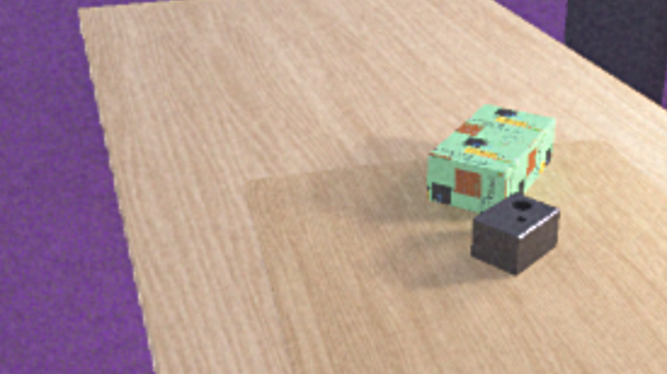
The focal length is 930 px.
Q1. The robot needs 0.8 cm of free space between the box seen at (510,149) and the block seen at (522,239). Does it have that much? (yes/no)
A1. Yes

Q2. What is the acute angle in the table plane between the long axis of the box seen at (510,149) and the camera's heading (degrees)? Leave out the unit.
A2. 32

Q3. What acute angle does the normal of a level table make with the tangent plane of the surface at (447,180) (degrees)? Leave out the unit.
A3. 0

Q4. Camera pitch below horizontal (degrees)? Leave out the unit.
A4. 28

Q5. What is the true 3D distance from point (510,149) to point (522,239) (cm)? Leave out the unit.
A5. 13.7

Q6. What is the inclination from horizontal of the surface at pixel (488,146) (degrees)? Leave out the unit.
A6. 0

